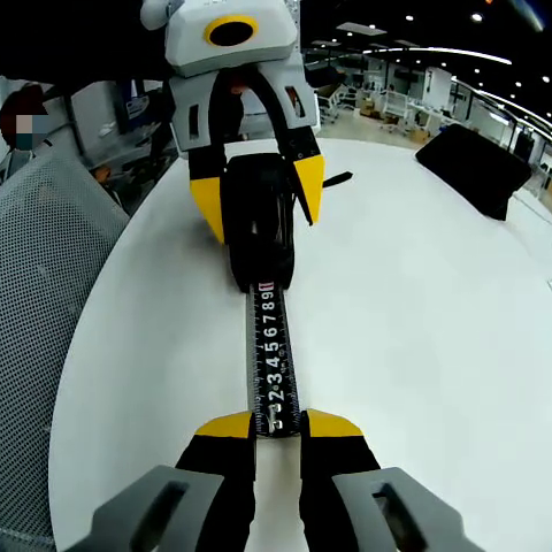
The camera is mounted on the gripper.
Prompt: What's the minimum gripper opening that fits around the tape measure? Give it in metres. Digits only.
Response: 0.022

